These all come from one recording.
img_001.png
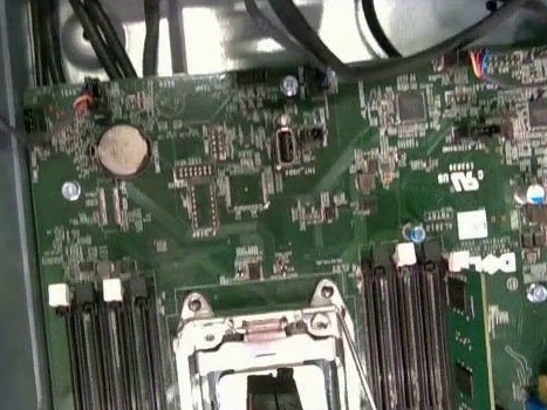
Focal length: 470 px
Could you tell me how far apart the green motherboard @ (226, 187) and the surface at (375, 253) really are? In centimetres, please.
6.6
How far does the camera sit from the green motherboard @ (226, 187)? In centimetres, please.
19.5
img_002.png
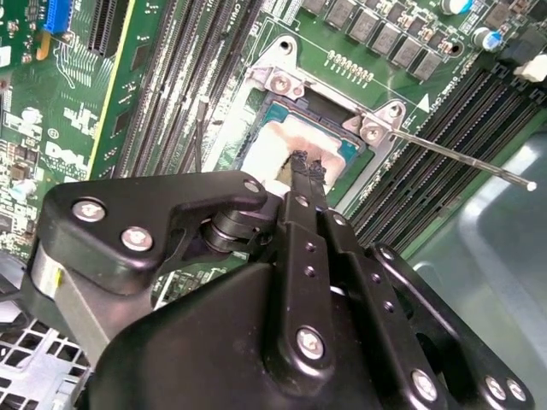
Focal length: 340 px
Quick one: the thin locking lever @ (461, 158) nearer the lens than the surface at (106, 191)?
No
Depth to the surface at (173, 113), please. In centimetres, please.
15.4
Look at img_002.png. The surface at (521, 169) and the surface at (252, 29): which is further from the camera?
surface at (521, 169)
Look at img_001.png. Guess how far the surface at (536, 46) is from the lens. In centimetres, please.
21.4
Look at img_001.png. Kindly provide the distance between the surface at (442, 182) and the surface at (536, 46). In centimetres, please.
7.7
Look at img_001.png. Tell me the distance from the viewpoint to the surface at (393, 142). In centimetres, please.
20.2
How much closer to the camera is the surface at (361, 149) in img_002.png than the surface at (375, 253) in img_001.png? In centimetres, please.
2.6
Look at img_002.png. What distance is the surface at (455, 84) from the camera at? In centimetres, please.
14.4
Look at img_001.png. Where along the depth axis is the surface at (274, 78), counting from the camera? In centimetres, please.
19.6
